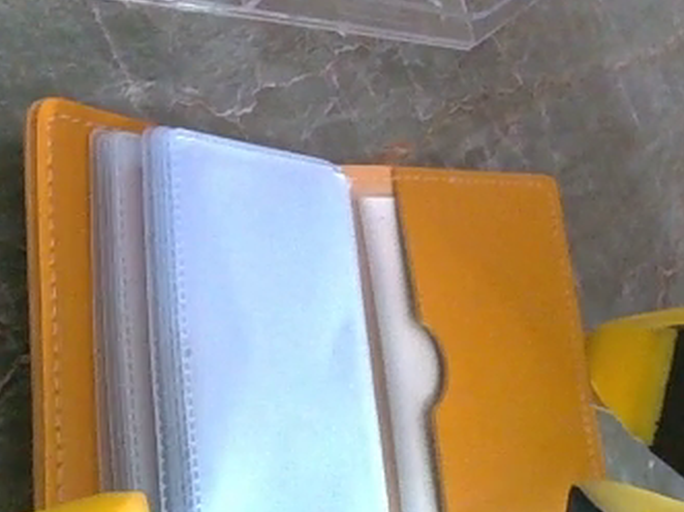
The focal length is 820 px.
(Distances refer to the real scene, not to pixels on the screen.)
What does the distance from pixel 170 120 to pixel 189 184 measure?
0.098 feet

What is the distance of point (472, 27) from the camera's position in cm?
27.1

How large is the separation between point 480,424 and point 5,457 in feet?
0.379

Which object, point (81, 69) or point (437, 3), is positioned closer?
point (81, 69)

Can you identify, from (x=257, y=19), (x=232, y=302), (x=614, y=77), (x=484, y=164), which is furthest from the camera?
(x=614, y=77)

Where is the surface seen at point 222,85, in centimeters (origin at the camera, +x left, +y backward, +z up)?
(2.8, -19.1, 4.0)

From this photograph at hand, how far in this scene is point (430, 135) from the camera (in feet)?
0.799

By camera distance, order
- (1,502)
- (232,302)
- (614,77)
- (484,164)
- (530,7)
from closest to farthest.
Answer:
(1,502), (232,302), (484,164), (530,7), (614,77)

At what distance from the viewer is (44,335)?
0.450ft

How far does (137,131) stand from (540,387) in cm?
12.9

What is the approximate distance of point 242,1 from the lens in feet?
0.652

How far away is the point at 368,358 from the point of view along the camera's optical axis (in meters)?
0.184

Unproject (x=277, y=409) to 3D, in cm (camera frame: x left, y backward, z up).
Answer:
(1.3, -16.2, -3.0)

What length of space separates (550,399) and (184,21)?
139mm

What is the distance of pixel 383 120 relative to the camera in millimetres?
229

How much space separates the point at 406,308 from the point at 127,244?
79 mm

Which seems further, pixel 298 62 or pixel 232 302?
pixel 298 62

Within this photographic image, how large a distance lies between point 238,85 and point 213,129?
15 mm

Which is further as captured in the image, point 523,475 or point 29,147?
point 523,475

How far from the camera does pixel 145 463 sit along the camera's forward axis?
0.141 meters

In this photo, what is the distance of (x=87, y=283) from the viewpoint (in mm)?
145

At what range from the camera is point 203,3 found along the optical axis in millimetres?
191

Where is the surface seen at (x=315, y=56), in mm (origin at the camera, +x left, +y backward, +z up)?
(7, -215, 53)
